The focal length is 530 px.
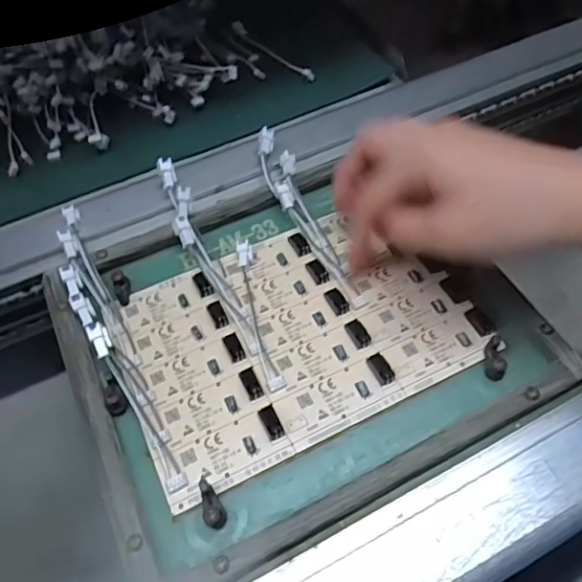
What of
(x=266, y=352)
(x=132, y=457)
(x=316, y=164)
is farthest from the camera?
(x=316, y=164)

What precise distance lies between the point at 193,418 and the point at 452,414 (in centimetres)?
13.3

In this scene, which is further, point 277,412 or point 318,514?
point 277,412

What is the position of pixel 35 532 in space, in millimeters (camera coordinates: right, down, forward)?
(-172, 163, 360)

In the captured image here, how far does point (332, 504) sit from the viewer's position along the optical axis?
246 millimetres

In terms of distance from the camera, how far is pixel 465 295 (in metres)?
0.313

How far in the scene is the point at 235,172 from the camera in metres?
0.365

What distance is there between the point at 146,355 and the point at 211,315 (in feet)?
0.138

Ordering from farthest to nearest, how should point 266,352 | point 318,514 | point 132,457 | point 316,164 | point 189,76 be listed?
point 189,76, point 316,164, point 266,352, point 132,457, point 318,514

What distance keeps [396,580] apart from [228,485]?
8.7cm

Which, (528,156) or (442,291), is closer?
(528,156)

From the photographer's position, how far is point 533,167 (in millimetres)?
242

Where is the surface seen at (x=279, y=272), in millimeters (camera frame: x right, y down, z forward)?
(-7, -11, 327)

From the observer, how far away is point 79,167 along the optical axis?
1.252ft

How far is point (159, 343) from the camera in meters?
0.303

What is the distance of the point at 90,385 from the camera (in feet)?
0.921

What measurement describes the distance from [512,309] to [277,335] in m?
0.133

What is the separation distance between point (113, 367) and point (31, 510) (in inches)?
6.07

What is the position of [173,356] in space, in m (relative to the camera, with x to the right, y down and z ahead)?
(-0.066, 0.037, 0.299)

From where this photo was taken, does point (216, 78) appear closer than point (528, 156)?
No

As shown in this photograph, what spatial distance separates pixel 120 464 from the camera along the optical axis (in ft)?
0.845

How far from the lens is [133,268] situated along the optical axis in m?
0.328

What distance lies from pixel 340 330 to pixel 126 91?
254 mm
